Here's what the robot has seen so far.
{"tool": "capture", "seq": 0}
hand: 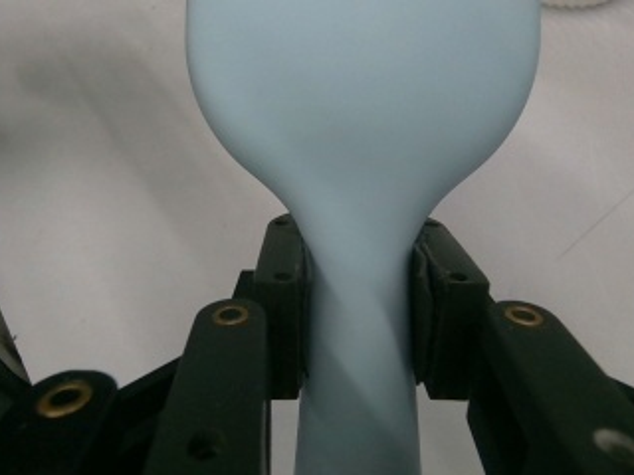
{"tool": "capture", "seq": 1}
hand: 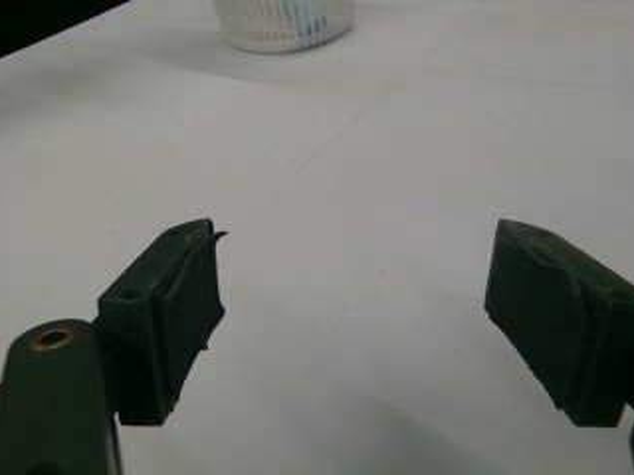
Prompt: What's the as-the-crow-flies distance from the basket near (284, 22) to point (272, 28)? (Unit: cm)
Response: 1.2 centimetres

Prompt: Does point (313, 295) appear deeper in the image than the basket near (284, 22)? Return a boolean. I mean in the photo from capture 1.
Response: False

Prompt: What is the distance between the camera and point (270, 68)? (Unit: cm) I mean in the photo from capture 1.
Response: 34.7 centimetres

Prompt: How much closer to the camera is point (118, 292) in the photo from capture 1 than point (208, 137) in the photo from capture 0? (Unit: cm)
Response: 16.8 centimetres

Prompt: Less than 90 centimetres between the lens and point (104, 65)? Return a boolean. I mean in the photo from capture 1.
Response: True

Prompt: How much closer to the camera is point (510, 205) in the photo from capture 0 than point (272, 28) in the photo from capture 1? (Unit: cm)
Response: 14.4 centimetres

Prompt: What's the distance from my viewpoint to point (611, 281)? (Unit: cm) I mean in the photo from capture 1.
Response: 7.2 centimetres

